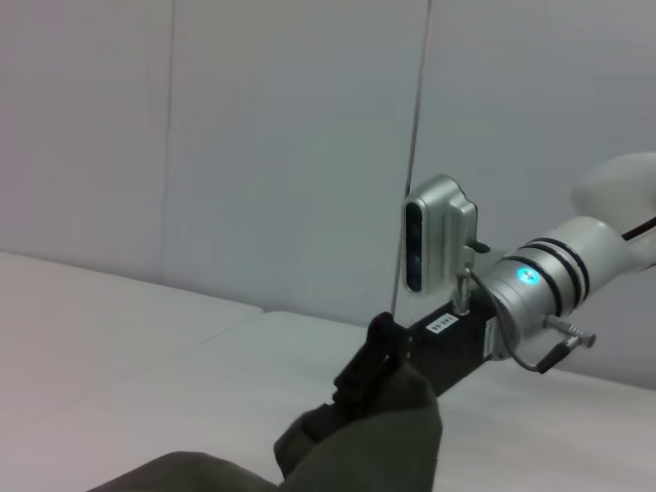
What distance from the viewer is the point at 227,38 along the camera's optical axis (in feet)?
2.98

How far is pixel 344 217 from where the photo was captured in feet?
2.90

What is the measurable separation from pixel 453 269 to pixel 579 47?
419 mm

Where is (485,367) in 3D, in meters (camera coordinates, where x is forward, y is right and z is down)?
(0.762, 0.199, 0.143)

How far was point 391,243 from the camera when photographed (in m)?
0.87

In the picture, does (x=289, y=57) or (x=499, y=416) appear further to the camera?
(x=289, y=57)

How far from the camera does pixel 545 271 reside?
0.49m

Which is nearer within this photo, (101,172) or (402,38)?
(402,38)

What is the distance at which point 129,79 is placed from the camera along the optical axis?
0.97 meters

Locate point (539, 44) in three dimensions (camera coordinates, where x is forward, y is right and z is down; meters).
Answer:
(0.765, 0.264, -0.250)

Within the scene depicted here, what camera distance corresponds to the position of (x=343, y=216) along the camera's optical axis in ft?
2.90

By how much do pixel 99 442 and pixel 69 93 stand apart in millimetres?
697

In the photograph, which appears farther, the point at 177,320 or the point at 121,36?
the point at 121,36

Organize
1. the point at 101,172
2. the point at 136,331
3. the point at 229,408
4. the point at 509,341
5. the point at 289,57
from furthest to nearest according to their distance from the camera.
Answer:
the point at 101,172, the point at 289,57, the point at 136,331, the point at 229,408, the point at 509,341

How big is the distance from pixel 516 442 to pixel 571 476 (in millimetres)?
60

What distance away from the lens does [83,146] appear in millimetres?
1020

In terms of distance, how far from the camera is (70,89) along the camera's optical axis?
3.320 ft

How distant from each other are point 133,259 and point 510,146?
608 millimetres

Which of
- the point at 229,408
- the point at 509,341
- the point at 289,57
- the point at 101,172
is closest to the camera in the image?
the point at 509,341

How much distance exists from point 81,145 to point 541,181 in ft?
2.33

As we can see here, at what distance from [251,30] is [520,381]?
1.947 feet

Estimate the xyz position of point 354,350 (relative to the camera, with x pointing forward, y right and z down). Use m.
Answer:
(0.777, 0.040, 0.125)

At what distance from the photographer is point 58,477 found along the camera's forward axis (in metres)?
0.44
